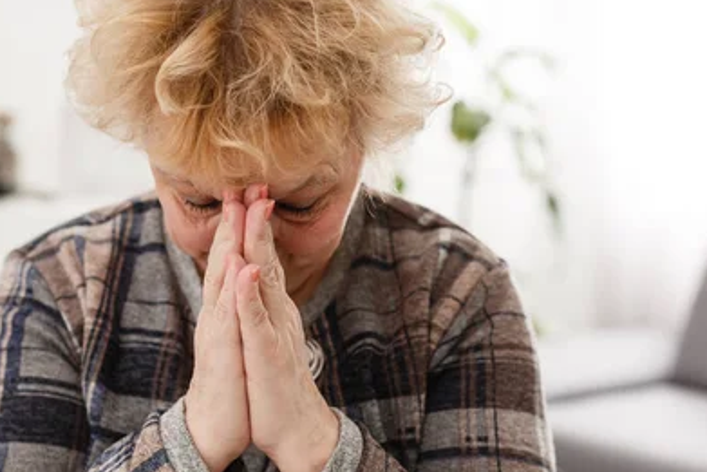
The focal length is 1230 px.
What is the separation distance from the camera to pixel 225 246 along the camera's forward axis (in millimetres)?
1019

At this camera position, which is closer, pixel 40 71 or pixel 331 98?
pixel 331 98

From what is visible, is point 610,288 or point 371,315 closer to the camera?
point 371,315

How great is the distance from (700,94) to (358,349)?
2.85 metres

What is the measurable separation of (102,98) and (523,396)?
47 centimetres

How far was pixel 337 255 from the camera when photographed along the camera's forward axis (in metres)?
1.21

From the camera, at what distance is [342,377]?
116 cm

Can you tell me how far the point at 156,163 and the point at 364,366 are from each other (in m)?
0.28

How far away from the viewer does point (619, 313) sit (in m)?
4.08

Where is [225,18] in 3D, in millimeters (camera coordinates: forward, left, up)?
(1005, 105, 178)

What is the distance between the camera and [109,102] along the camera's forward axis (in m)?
1.06

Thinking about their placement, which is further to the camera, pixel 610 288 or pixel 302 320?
pixel 610 288

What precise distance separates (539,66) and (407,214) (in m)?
2.98

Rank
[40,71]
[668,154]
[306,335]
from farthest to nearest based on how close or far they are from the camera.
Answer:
[668,154] > [40,71] > [306,335]

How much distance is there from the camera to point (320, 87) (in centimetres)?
100

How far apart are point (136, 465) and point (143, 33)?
0.35 metres

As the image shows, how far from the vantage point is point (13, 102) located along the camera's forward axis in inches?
123

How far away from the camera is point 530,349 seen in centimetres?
118

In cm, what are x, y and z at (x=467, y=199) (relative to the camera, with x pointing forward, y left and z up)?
(375, -34, 11)

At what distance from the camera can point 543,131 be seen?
3.99 meters

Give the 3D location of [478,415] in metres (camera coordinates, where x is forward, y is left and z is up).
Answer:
(1.13, -0.11, -0.16)

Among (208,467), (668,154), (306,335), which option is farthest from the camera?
(668,154)

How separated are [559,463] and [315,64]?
1.91m
